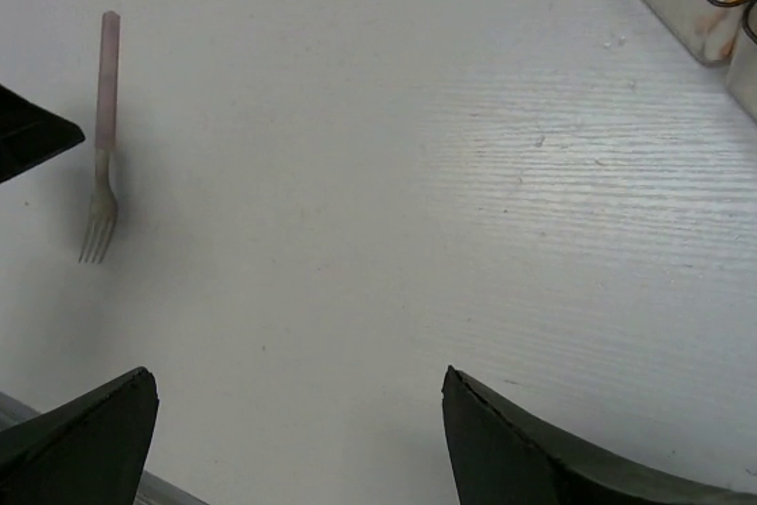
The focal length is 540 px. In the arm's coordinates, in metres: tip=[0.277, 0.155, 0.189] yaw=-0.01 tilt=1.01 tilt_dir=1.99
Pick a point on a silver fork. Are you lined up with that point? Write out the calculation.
Silver fork: pixel (105, 206)
Where the gripper would land, going straight down: (483, 349)
Gap right in the image ≈ -0.333 m
Gap up in the image ≈ 0.113 m
Image right, in the arm's axes = (cos(yaw), sin(yaw)) = (cos(-0.01), sin(-0.01)) = (1.000, -0.010)
Image up, in the arm's axes = (-sin(yaw), cos(yaw)) = (0.010, 1.000)
Move = gap right · image right + gap up · image up = -0.333 · (1.000, -0.010) + 0.113 · (0.010, 1.000) = (-0.332, 0.116) m
New position = tip + move = (0.277, 0.155) + (-0.332, 0.116) = (-0.055, 0.271) m
Length of the move = √((-0.332)² + 0.116²) = 0.352 m
Lined up (within 0.02 m)? 0.352 ≥ 0.02, so no
